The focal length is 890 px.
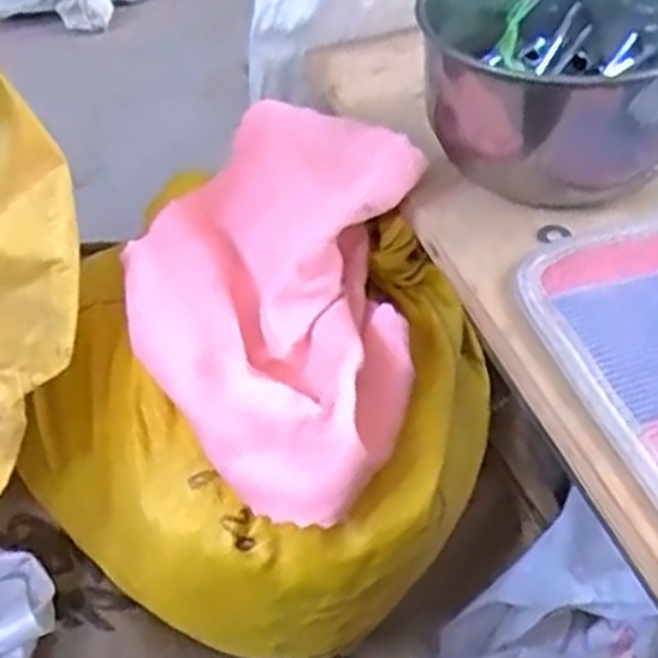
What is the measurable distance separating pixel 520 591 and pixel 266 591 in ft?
0.527

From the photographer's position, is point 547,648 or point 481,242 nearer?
point 481,242

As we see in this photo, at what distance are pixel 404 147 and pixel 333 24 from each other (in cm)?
20.5

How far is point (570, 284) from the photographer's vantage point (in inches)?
17.80

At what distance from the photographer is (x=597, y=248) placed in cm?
47.5

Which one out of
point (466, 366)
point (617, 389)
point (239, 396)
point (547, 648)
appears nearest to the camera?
point (617, 389)

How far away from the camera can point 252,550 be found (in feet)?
1.535

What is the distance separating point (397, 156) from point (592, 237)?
0.384 ft

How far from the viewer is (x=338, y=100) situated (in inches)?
25.21

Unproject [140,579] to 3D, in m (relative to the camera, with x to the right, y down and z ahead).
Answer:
(-0.105, 0.139, 0.495)

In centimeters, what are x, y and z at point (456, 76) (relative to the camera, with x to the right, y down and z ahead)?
(7.4, -14.6, 51.3)

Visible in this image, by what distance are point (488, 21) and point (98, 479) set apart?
0.388m

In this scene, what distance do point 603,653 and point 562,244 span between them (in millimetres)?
274

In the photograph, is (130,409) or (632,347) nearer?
(632,347)

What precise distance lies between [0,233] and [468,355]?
277 millimetres

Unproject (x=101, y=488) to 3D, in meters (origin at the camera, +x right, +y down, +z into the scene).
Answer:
(-0.128, 0.090, 0.504)

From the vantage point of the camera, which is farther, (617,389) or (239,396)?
(239,396)

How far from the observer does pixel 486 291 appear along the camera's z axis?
1.512 feet

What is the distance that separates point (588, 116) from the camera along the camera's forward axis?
1.588ft

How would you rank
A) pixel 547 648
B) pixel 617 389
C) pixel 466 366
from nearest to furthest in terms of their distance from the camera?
pixel 617 389, pixel 466 366, pixel 547 648

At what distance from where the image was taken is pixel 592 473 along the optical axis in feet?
1.237

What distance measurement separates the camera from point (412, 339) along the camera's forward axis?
52.1cm

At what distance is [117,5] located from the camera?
7.490 ft
